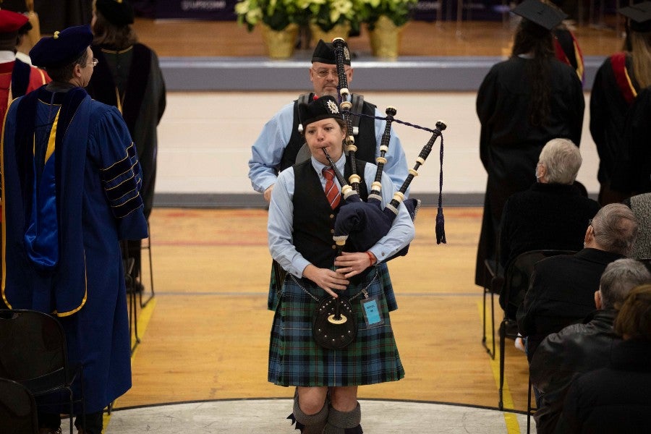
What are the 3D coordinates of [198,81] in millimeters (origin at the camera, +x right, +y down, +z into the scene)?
(-1068, -1141, 16875)

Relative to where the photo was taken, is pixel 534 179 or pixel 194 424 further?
pixel 534 179

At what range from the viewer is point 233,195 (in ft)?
56.9

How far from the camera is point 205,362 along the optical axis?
1053 centimetres

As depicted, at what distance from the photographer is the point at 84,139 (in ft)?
25.1

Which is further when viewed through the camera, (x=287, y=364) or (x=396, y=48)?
(x=396, y=48)

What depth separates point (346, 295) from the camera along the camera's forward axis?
764cm

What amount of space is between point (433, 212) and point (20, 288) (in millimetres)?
9159

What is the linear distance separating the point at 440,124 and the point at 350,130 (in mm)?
482

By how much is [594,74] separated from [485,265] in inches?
229

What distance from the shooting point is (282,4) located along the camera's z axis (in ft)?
53.7

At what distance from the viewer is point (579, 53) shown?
11.8m

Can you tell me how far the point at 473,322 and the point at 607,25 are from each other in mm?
10519

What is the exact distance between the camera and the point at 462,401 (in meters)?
9.52

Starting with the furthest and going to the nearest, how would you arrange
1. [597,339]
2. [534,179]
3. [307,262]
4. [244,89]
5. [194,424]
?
[244,89] > [534,179] > [194,424] > [307,262] > [597,339]

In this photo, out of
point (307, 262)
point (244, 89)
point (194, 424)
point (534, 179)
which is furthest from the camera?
point (244, 89)

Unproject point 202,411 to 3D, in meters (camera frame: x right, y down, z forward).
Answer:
(-0.56, 0.89, 9.20)

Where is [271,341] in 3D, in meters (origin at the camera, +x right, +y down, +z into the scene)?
(-0.22, 0.50, 8.09)

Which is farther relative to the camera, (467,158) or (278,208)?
(467,158)

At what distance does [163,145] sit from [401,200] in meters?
9.80

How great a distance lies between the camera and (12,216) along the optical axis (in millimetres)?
7809

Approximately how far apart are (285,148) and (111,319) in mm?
1236

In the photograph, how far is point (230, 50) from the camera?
18.9 meters
